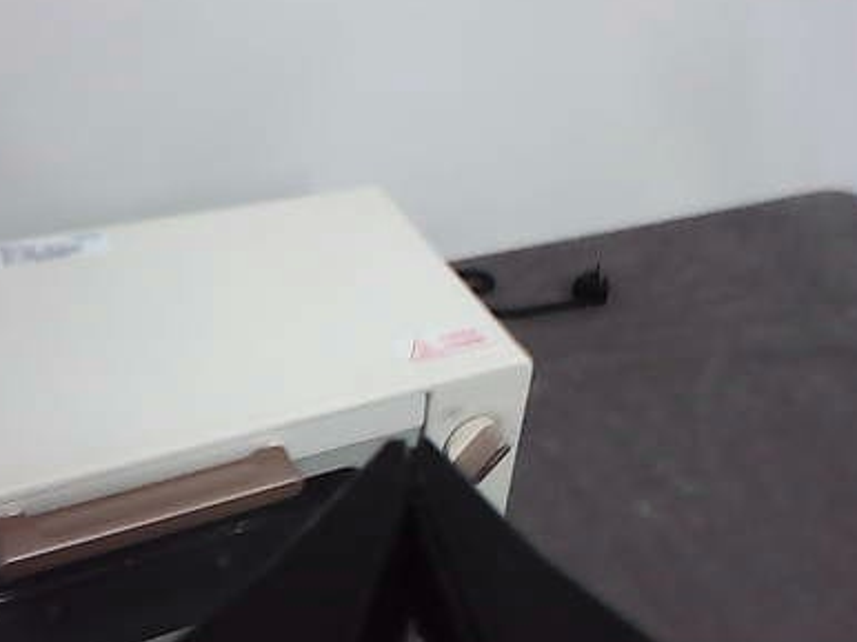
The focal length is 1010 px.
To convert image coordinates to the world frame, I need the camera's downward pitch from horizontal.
37°
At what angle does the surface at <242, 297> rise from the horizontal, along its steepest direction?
2°
